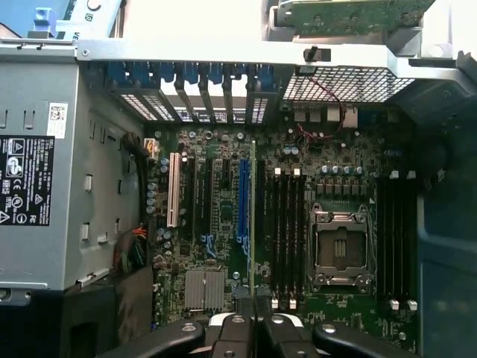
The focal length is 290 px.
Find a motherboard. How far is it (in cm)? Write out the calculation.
Position in the image: (292, 212)
Edge pixels: (155, 232), (415, 229)
Span in the image = sqrt((415 - 155)^2 + (232 - 229)^2) = 260 px
True span: about 30.7 cm
Distance = focal length * true span / span in the image = 290 * 30.7 / 260 = 34.2 cm
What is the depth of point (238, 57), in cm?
20.8
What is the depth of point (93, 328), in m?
0.215
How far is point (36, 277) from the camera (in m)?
0.202
